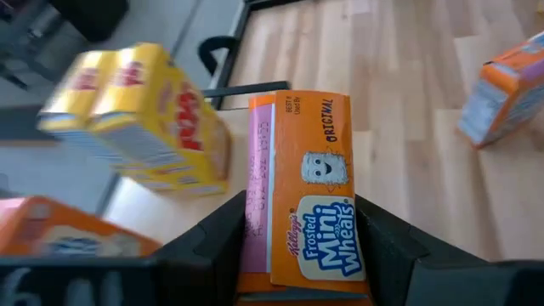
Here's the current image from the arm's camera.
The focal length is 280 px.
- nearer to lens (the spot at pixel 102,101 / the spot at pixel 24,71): spot at pixel 102,101
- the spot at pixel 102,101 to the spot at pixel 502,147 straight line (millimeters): 433
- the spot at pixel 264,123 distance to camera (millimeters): 93
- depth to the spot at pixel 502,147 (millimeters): 343
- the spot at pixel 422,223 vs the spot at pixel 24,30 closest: spot at pixel 422,223
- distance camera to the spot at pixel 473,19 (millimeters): 457
